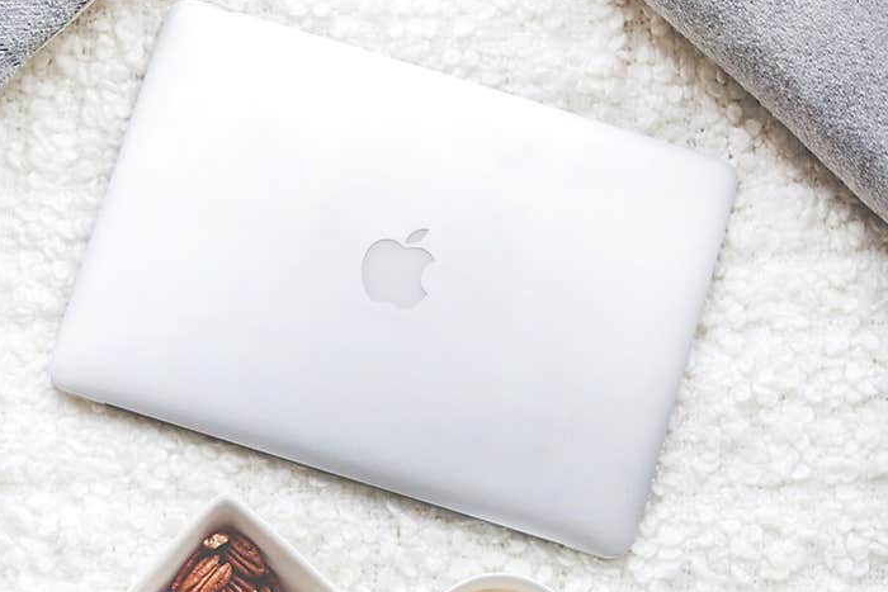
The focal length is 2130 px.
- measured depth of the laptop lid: 105.0 cm
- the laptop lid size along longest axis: 29.7 cm
